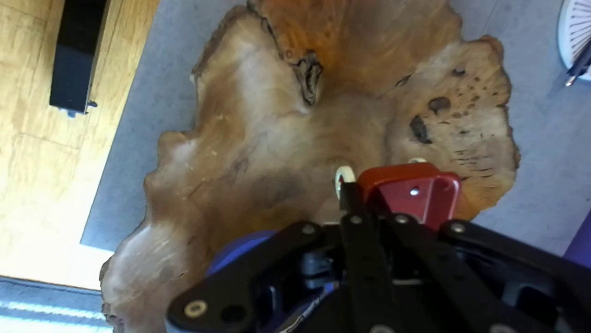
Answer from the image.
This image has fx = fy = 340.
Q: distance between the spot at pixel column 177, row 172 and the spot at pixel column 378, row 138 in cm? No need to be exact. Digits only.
14
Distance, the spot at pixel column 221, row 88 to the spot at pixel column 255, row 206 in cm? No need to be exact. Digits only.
9
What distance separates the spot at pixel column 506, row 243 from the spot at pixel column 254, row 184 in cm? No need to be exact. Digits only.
16
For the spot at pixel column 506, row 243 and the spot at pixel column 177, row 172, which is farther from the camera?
spot at pixel column 177, row 172
